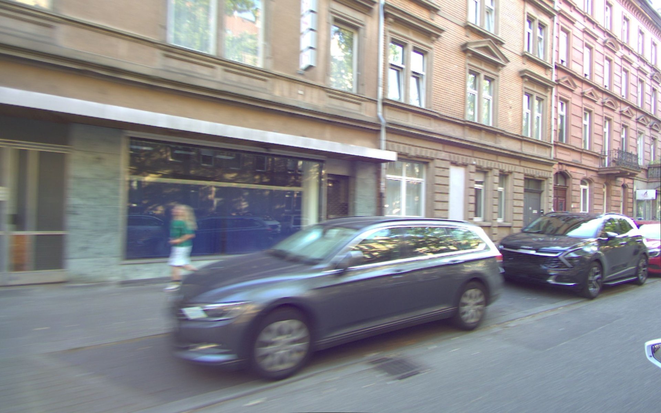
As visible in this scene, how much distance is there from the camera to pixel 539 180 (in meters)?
16.5

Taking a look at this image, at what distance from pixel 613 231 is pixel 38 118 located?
12115mm

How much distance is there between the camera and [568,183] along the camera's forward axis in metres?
18.0

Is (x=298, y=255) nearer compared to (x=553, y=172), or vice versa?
(x=298, y=255)

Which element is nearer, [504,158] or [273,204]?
[273,204]

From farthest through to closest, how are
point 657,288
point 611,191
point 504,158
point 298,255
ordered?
1. point 611,191
2. point 504,158
3. point 657,288
4. point 298,255

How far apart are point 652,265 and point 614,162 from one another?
41.9 ft

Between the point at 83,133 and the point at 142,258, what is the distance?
2.70 metres

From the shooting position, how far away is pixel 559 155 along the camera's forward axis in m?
17.3

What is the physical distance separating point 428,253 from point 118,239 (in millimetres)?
6135

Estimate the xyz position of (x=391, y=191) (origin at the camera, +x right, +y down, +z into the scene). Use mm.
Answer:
(2041, -605, 11885)

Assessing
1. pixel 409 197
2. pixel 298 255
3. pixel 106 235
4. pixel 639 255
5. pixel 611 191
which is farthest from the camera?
pixel 611 191

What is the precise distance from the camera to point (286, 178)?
15325 millimetres

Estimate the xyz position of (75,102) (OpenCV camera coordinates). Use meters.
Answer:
(-4.43, -1.76, 5.84)

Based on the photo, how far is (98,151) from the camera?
674cm

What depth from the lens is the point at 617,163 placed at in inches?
736

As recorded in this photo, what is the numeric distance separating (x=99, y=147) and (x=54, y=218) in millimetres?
1582

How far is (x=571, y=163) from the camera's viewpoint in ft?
59.5

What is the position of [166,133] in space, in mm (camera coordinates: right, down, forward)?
(-3590, -1571, 7327)

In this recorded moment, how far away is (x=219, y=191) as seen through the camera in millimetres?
8586

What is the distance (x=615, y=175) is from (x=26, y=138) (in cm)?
2789

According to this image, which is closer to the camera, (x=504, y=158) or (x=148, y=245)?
(x=148, y=245)

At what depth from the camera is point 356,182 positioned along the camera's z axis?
404 inches
